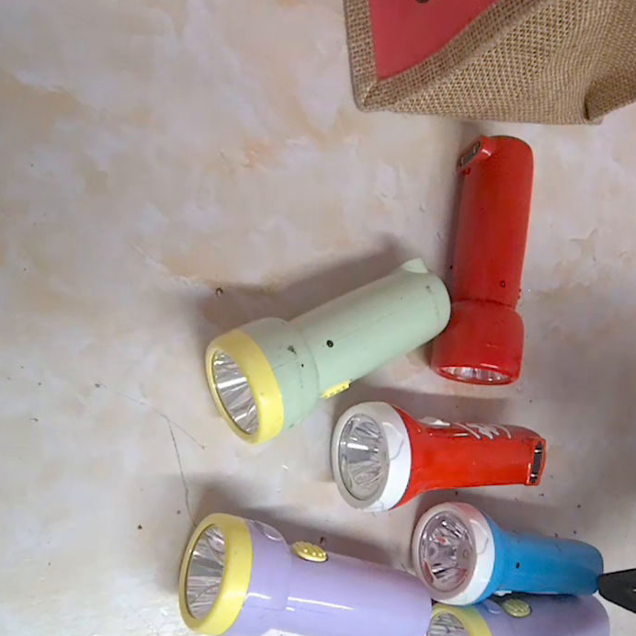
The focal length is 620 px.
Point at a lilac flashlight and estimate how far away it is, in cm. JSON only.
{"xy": [257, 583], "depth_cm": 24.1}
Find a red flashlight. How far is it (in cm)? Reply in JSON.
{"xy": [478, 349], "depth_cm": 30.6}
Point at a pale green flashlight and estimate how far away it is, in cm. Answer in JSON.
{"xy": [276, 365], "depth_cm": 24.2}
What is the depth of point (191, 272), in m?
0.270
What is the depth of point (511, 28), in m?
0.241
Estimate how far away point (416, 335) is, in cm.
29.3
